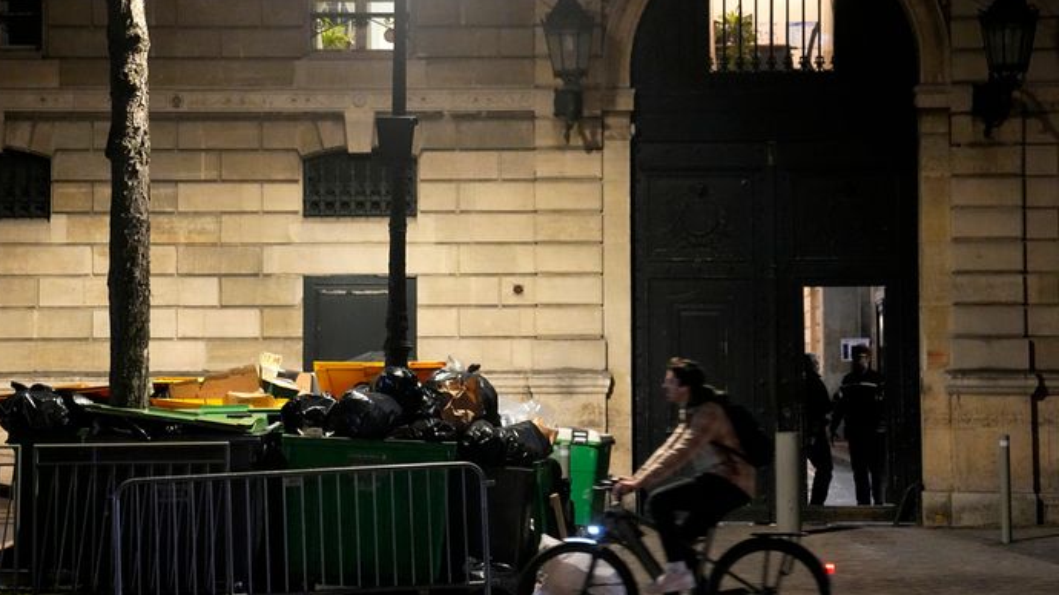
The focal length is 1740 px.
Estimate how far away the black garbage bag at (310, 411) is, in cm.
1179.7
